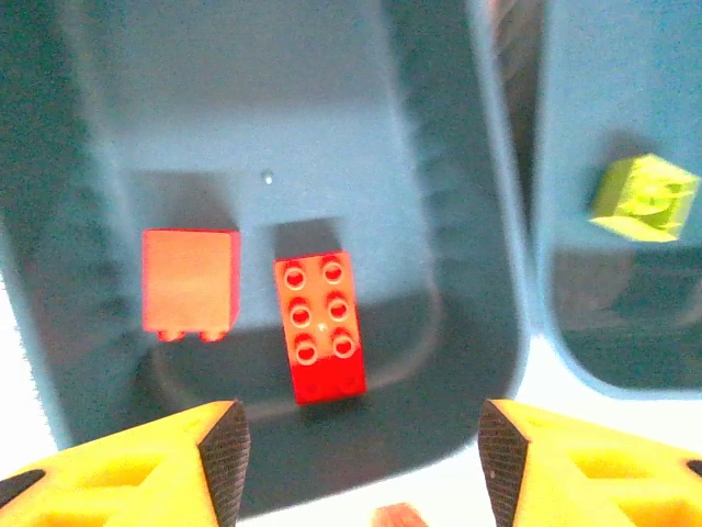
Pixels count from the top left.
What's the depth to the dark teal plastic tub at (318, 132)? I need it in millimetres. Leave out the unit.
198

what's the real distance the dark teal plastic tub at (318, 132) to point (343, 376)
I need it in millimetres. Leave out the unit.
111

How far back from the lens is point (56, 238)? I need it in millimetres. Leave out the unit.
149

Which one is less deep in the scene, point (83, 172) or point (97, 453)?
point (97, 453)

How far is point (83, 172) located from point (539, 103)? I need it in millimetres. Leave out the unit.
178

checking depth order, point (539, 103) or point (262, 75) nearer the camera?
point (539, 103)

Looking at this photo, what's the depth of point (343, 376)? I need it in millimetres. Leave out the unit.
189

